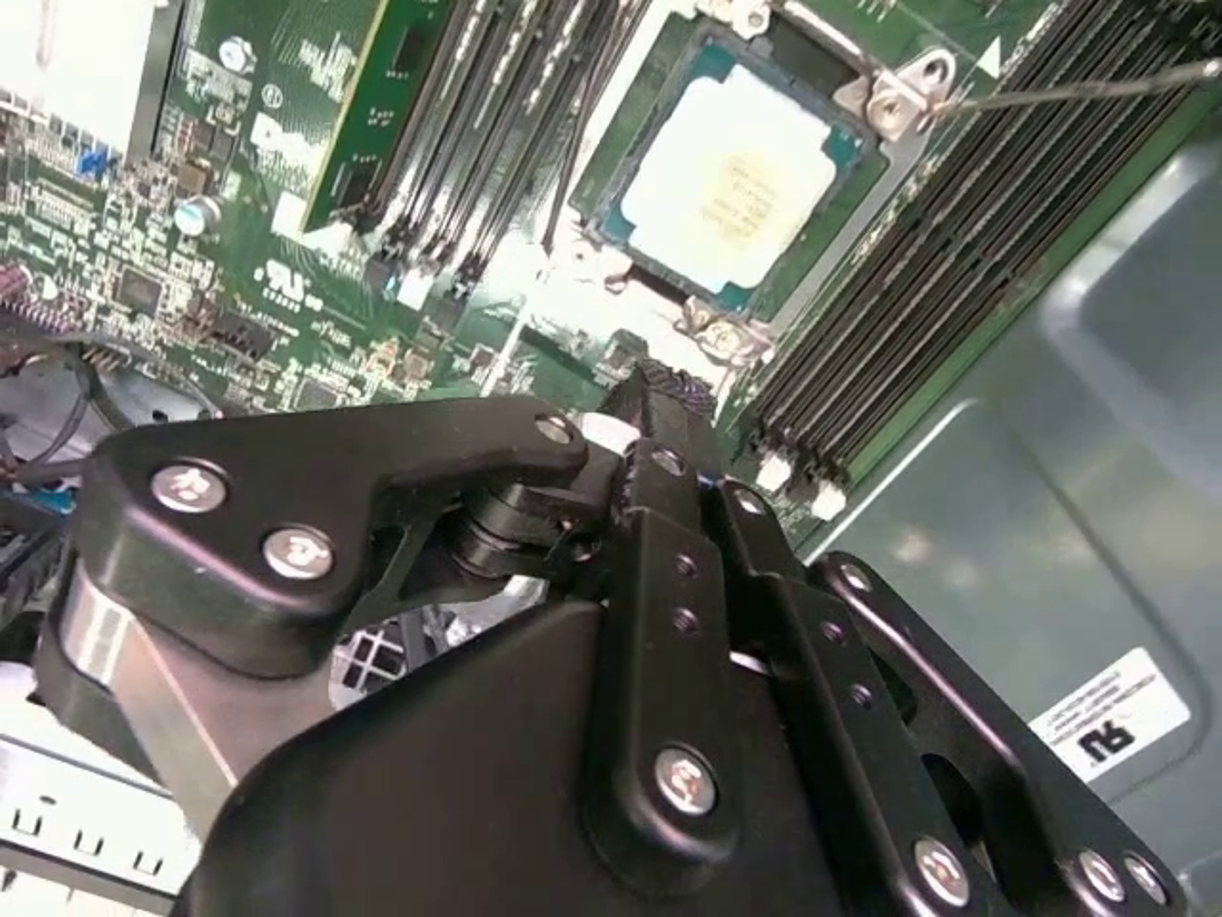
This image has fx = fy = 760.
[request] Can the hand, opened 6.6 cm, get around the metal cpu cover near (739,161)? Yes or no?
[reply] Yes.
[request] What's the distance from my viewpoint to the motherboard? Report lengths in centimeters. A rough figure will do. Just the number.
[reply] 21
